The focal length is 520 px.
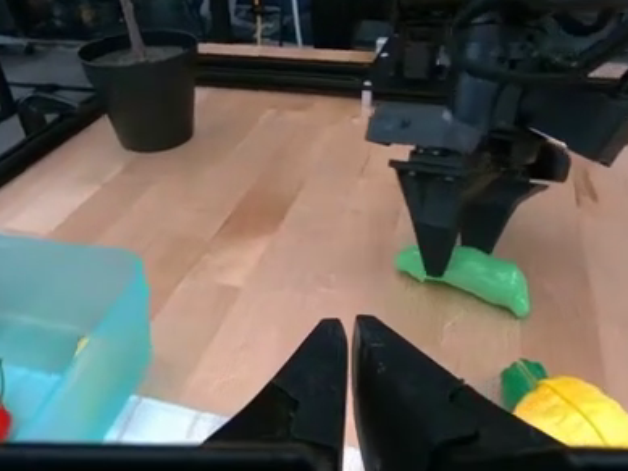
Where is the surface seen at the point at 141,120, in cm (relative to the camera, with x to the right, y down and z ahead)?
(-17.6, -11.7, 52.7)

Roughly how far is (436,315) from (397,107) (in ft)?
0.461

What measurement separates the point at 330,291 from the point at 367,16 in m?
0.735

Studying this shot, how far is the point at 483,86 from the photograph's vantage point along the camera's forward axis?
31.7 cm

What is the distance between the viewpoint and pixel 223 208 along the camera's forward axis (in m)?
0.462

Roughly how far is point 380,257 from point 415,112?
0.140m

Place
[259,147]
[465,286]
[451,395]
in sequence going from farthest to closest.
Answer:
1. [259,147]
2. [465,286]
3. [451,395]

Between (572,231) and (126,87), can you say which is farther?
(126,87)

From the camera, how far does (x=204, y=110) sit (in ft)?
2.114

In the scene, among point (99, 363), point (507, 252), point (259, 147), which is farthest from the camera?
point (259, 147)

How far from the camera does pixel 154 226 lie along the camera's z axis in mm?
442

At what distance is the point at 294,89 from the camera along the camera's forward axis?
68.6 centimetres

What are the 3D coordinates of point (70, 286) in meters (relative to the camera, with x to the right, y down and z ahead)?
(-0.151, 0.032, 0.315)

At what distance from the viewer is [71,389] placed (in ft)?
0.736

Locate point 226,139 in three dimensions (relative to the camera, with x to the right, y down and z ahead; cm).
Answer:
(-9.7, -10.5, 57.5)

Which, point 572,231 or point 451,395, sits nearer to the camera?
point 451,395

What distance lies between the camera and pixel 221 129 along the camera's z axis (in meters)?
0.595

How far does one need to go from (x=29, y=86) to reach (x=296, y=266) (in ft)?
10.945

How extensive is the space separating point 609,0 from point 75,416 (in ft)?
1.029

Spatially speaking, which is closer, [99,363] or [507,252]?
[99,363]

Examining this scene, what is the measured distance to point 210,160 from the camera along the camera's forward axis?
537mm

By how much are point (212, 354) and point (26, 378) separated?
113 mm

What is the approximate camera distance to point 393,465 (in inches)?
2.49
